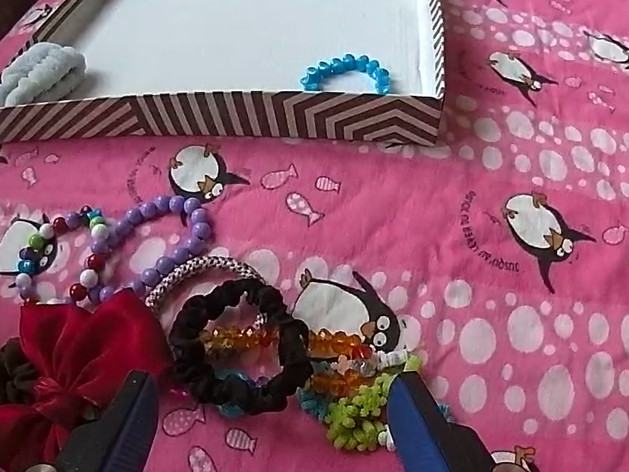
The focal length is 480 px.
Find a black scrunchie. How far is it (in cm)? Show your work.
Location: (194, 373)
Edge pixels: (173, 356), (308, 339)
Size in the image = sqrt((308 - 173)^2 + (356 - 339)^2) = 136 px
Actual size: about 5.5 cm
Depth = focal length * actual size / size in the image = 480 * 5.5 / 136 = 19.4 cm
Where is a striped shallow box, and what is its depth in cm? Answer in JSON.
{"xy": [224, 115], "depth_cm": 26.5}
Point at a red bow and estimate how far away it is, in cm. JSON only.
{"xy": [83, 355], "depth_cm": 20.0}
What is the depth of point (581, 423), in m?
0.163
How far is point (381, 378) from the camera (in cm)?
18.1
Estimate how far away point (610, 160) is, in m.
0.233
